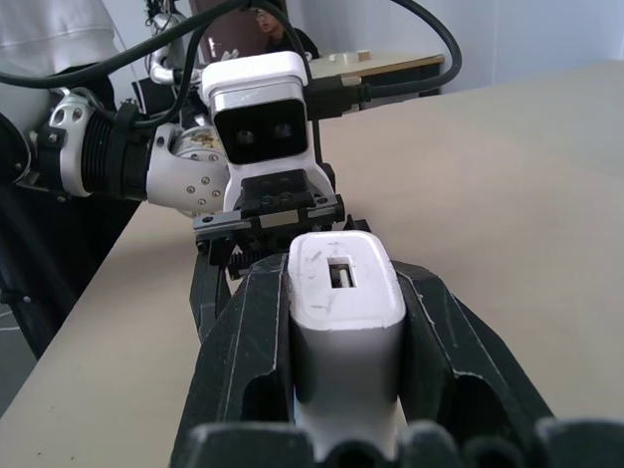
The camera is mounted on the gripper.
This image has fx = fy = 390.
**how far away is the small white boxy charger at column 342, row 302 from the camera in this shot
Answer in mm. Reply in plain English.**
The small white boxy charger at column 342, row 302 sits about 75mm away.

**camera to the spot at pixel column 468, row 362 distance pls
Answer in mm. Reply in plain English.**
About 61mm.

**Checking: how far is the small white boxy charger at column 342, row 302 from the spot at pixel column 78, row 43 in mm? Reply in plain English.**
About 960mm, straight-line.

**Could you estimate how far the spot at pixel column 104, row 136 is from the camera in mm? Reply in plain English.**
About 256mm from the camera.

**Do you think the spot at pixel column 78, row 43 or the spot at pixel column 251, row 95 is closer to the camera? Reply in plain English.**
The spot at pixel column 251, row 95, I think.

